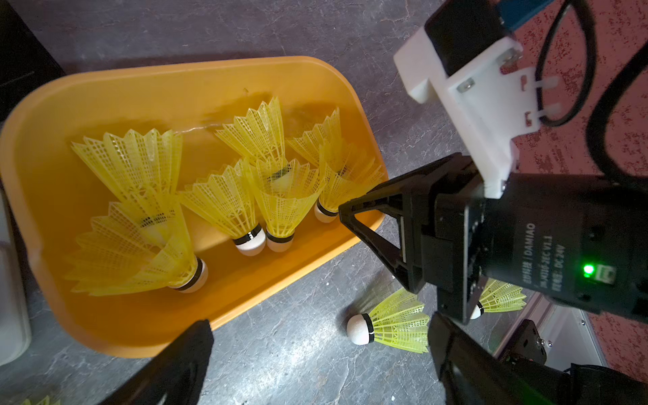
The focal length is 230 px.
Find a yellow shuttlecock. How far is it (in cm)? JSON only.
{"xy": [287, 187], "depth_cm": 21.9}
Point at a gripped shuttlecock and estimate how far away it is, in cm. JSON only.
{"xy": [395, 325], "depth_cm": 23.5}
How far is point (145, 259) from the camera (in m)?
0.164
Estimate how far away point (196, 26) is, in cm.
23.6
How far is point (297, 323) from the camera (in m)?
0.230
